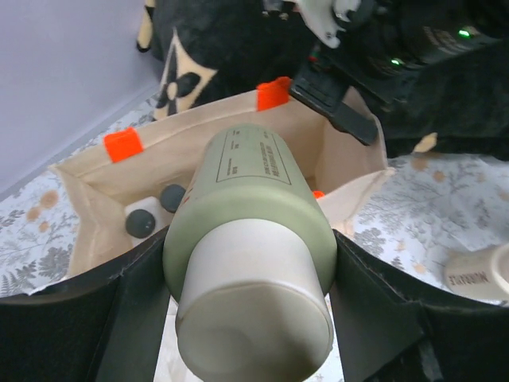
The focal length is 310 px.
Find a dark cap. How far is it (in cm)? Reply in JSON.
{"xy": [141, 222], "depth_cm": 38.0}
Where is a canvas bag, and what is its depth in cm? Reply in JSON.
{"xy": [87, 207], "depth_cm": 33.6}
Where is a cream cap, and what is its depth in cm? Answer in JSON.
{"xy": [253, 298], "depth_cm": 8.5}
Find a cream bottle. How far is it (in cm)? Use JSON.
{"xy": [479, 274], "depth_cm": 39.0}
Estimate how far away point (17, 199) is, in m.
0.620
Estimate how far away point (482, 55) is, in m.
0.387
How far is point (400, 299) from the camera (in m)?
0.070
